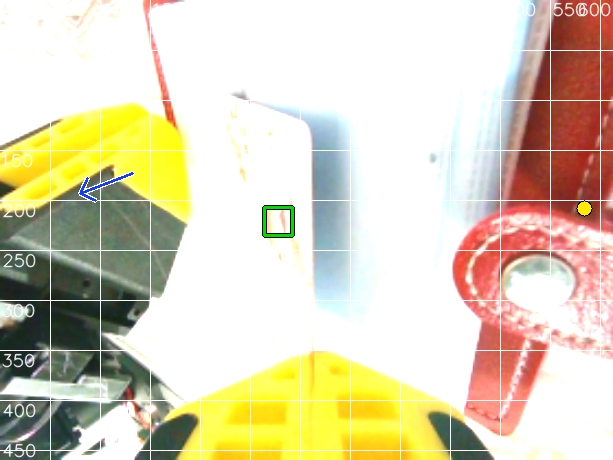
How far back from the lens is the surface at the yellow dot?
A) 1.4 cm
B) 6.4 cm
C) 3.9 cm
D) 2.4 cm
B

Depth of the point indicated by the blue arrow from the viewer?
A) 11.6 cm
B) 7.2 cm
A

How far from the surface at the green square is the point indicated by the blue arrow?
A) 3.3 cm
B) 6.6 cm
B

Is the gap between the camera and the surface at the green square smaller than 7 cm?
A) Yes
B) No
B

